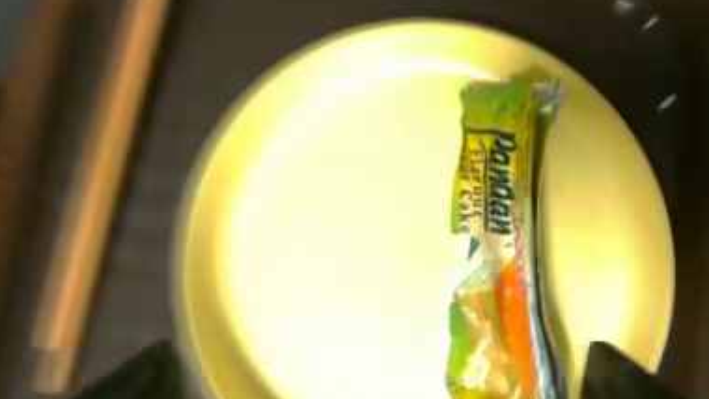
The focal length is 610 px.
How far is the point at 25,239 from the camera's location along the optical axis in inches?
11.81

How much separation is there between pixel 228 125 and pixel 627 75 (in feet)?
0.545

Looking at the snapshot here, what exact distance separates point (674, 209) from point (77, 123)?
274mm

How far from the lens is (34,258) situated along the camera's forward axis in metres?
0.297

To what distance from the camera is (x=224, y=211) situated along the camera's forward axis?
0.864ft

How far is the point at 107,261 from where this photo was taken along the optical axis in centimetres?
28.7

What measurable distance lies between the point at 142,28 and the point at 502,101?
0.171 metres

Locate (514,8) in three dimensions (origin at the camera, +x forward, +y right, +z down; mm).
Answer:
(256, 69, -83)

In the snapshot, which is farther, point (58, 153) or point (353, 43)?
point (58, 153)

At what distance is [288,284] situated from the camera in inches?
10.20

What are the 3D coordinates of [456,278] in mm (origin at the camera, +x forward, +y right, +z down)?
(232, 39, 30)

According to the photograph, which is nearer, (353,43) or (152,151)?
(353,43)

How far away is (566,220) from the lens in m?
0.231

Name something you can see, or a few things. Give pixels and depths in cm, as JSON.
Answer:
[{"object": "yellow plate", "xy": [306, 250], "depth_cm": 25.9}, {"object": "wrapper", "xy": [502, 297], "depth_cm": 22.2}]

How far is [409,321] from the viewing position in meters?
0.244

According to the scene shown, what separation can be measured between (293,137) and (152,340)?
11.1 cm

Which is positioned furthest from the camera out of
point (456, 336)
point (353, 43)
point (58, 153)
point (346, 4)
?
point (58, 153)

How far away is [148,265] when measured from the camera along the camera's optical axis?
11.06 inches
